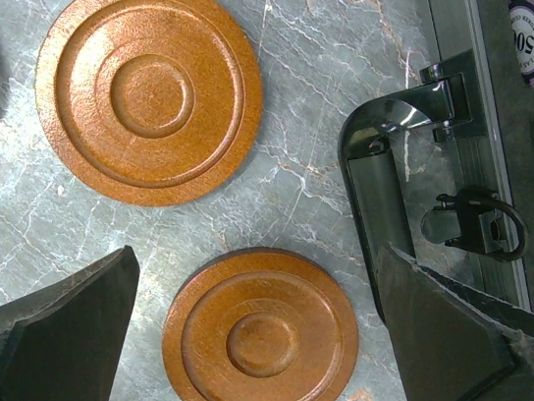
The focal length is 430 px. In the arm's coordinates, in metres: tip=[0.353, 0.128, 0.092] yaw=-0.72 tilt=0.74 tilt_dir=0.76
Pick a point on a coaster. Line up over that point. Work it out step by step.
Coaster: at (261, 329)
Where the gripper would land: (245, 216)
Error right in the picture ≈ 0.008 m
Error up in the picture ≈ -0.064 m
Picture right, in the arm's axes = (cos(yaw), sin(yaw)) = (cos(-0.72), sin(-0.72)) = (0.752, -0.659)
Picture up, in the arm's axes = (-sin(yaw), cos(yaw)) = (0.659, 0.752)
Move = error right × picture right + error up × picture up = 0.008 × (0.752, -0.659) + (-0.064) × (0.659, 0.752) = (-0.036, -0.053) m
Goal = tip + move = (0.353, 0.128) + (-0.036, -0.053) = (0.317, 0.075) m
Length of the move = √((-0.036)² + (-0.053)²) = 0.064 m
Lined up already (within 0.02 m)? 0.064 ≥ 0.02, so no
